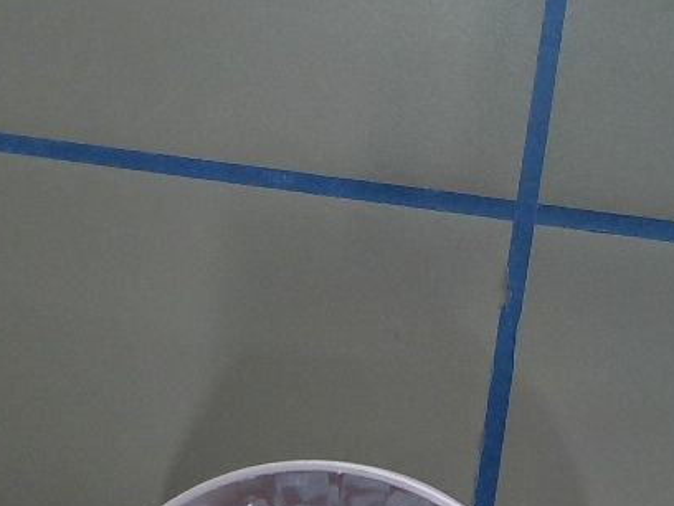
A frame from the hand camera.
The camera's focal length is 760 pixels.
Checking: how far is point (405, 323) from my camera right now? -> I'd estimate 37.1 cm.
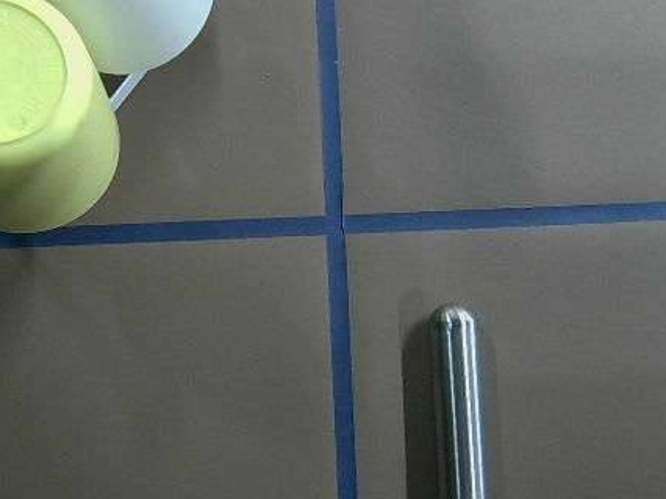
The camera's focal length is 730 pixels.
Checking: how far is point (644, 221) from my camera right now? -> I'd estimate 38.4 cm.
